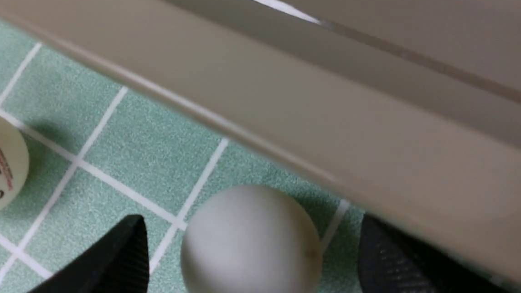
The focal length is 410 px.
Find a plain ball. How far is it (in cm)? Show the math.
Position in the image: (252, 253)
Edges: (183, 239), (319, 239)
Apparent size = 319 - 183 = 136 px
Actual size ~ 3.7 cm
Distance = focal length * actual size / apparent size = 410 * 3.7 / 136 = 11.2 cm
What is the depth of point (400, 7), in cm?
15.1
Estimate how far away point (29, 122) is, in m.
0.170
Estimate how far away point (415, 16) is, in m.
0.149
